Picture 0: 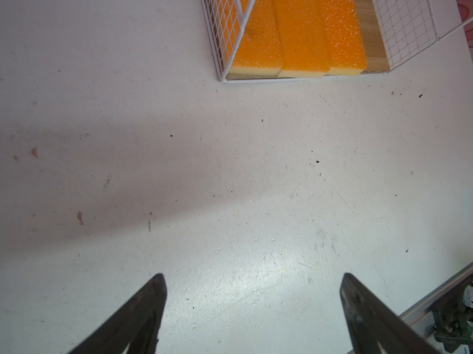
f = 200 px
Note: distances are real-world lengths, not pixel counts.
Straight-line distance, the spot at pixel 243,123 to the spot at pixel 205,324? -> 8.2 inches
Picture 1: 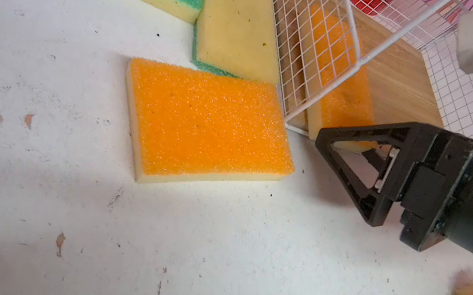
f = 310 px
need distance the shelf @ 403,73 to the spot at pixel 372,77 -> 3.4 inches
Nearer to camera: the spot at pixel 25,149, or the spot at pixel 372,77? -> The spot at pixel 25,149
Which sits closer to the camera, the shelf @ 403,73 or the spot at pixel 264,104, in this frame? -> The spot at pixel 264,104
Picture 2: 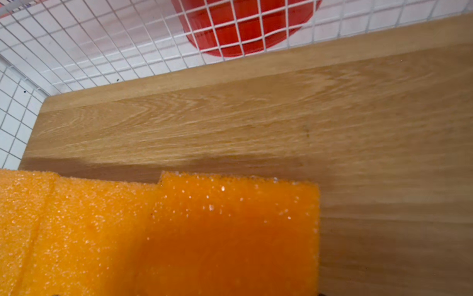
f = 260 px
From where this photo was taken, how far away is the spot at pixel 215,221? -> 4.1 inches
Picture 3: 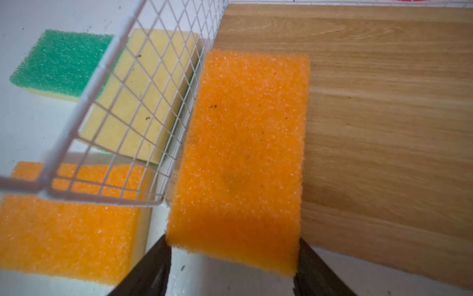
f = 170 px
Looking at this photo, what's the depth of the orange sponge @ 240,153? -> 3.7 inches
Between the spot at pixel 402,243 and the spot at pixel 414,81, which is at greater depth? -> The spot at pixel 414,81
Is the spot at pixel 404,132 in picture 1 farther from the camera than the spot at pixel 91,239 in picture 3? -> Yes
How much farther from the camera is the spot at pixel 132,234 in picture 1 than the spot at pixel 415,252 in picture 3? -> 3.3 inches
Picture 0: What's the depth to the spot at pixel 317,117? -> 10.8 inches
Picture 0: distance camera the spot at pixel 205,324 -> 8.2 inches
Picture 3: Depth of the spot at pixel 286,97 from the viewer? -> 3.9 inches
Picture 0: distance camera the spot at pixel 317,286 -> 9.7 inches
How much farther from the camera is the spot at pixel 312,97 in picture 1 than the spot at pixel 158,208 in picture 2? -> 5.2 inches
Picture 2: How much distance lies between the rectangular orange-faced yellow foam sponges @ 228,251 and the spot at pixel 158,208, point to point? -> 1.4 inches
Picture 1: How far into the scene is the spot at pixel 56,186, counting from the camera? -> 6.3 inches
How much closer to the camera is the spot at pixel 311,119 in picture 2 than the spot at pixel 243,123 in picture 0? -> 4.0 inches
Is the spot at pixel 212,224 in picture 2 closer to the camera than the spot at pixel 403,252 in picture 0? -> Yes
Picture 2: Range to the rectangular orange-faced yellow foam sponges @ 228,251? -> 3.9 inches
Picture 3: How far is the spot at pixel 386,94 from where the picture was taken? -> 4.6 inches
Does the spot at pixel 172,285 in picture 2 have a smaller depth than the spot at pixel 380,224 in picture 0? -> Yes
